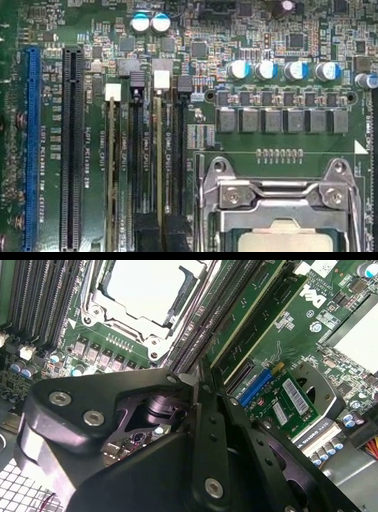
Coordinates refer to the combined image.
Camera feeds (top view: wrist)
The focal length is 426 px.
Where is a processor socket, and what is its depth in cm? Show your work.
Pixel: (279, 236)
Opposite edges: (201, 224), (361, 225)
Span in the image = √((361 − 201)² + (225 − 224)²) = 160 px
True span ≈ 7.5 cm
Depth = focal length × true span / span in the image = 426 × 7.5 / 160 = 20.0 cm
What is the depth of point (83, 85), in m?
0.197
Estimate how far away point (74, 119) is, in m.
0.193
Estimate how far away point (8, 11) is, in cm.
15.5
